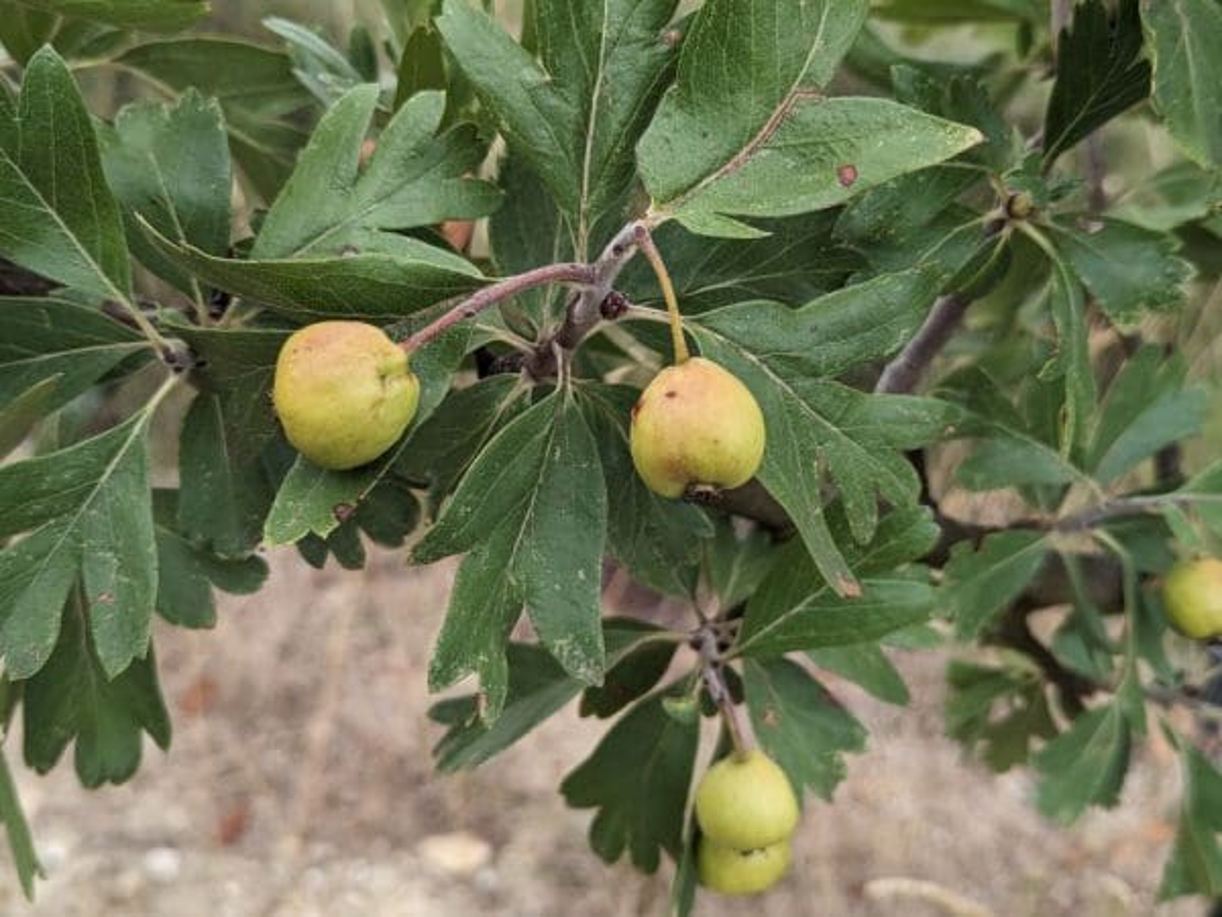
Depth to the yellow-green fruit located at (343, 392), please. Around 9.3 inches.
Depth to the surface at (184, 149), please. Around 11.5 inches.
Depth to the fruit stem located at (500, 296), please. Around 9.7 inches.
